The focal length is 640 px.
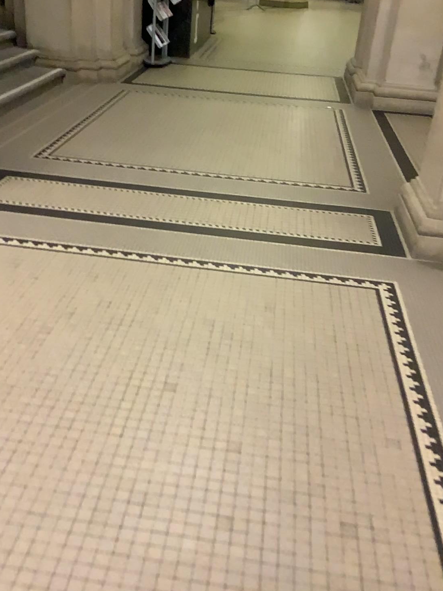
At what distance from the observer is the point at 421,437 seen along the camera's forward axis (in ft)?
7.32

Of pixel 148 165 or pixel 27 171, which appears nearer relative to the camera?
pixel 27 171

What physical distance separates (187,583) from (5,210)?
2.62 metres

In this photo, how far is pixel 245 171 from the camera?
4647 millimetres

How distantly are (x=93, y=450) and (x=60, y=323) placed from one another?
2.54ft

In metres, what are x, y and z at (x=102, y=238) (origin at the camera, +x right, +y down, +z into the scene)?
(-0.64, -0.31, 3.46)

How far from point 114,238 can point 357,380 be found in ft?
5.25

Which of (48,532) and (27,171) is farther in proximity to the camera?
(27,171)

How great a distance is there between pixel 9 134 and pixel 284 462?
377 cm

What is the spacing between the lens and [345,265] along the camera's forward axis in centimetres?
339

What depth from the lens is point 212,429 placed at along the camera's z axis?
7.21ft

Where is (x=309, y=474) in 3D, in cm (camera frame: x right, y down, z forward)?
(27, 55, 205)

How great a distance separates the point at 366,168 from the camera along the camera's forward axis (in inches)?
192

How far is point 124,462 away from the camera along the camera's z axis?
203 cm

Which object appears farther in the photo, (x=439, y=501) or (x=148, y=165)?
(x=148, y=165)

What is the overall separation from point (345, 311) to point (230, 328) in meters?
0.57

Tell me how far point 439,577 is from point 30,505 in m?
1.12

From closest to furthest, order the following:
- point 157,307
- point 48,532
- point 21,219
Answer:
1. point 48,532
2. point 157,307
3. point 21,219

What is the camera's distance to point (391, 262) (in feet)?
11.4

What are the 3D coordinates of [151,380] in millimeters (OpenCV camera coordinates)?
(-260, 315, 2406)

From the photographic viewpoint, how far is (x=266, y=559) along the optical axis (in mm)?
1760

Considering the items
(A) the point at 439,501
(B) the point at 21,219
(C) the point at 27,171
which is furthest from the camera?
(C) the point at 27,171

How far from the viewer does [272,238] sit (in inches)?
144
